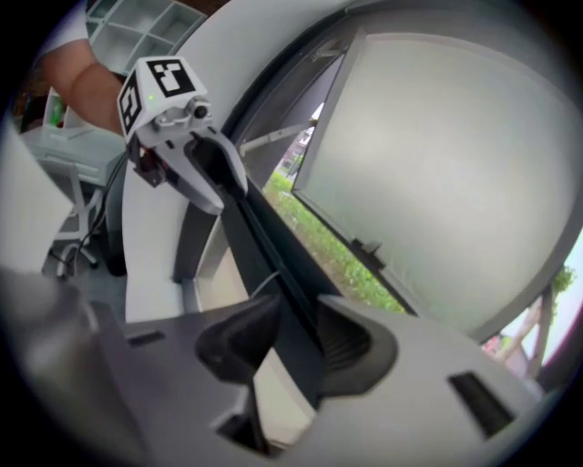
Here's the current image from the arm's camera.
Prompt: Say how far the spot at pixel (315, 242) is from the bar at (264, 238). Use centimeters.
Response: About 140.9 cm.

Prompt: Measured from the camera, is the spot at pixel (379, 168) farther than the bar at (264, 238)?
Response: Yes.

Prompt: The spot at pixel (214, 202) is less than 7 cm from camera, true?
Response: No.

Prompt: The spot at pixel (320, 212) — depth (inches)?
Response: About 19.5 in.

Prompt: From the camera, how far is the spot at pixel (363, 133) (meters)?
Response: About 0.348 m.

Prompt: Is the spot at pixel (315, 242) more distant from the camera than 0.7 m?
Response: Yes.

